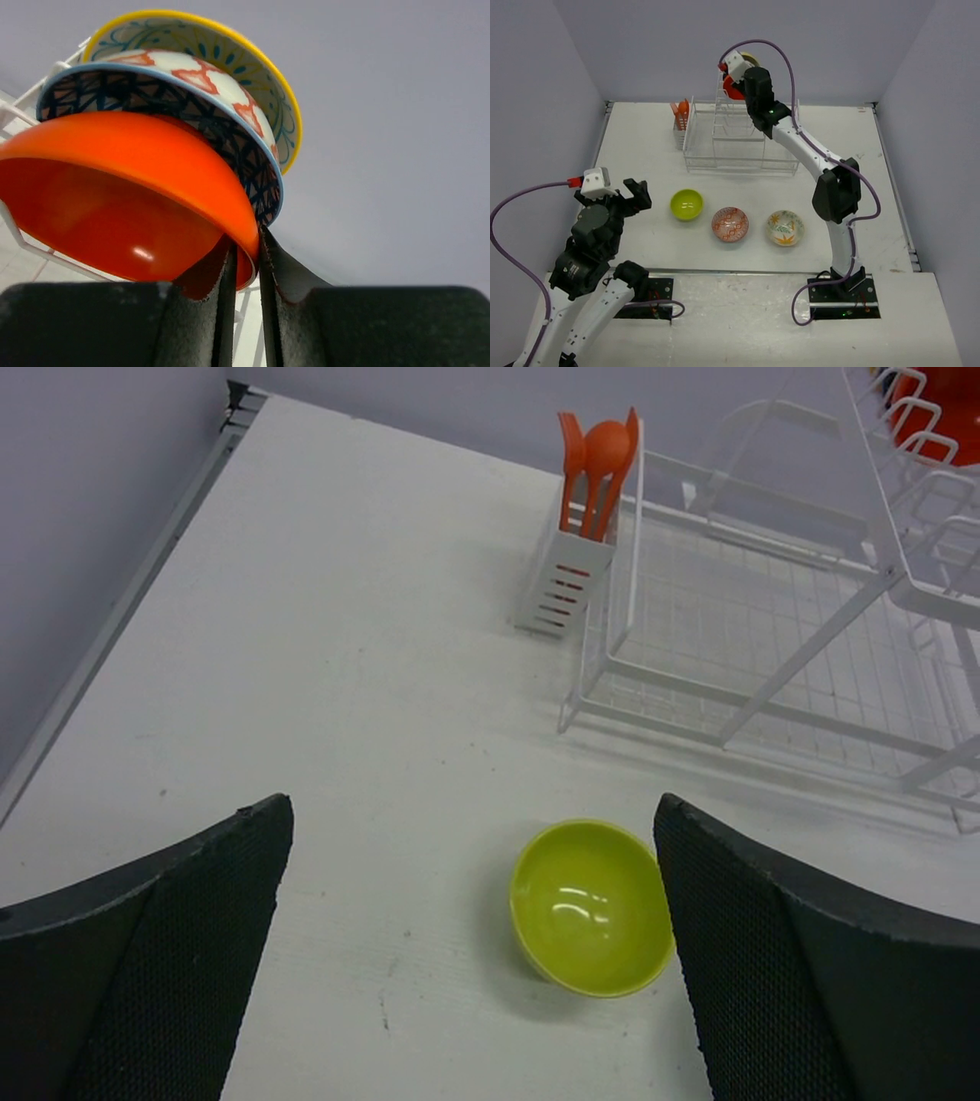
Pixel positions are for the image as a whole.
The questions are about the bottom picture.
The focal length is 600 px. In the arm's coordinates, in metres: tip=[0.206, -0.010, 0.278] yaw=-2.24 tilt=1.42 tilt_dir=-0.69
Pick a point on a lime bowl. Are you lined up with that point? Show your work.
Lime bowl: at (593, 906)
Going straight down, the gripper lands at: (397, 1007)
Error right in the image ≈ 0.126 m
Error up in the image ≈ 0.066 m
Image right, in the arm's axes = (cos(yaw), sin(yaw)) = (cos(-2.24), sin(-2.24)) = (-0.620, -0.784)
Image up, in the arm's axes = (-sin(yaw), cos(yaw)) = (0.784, -0.620)
Move = error right * image right + error up * image up = 0.126 * (-0.620, -0.784) + 0.066 * (0.784, -0.620) = (-0.026, -0.140) m
Goal = tip + move = (0.206, -0.010) + (-0.026, -0.140) = (0.180, -0.150) m
Distance to move = sqrt((-0.026)^2 + (-0.140)^2) = 0.142 m
Lined up (within 0.02 m)? 0.142 >= 0.02, so no
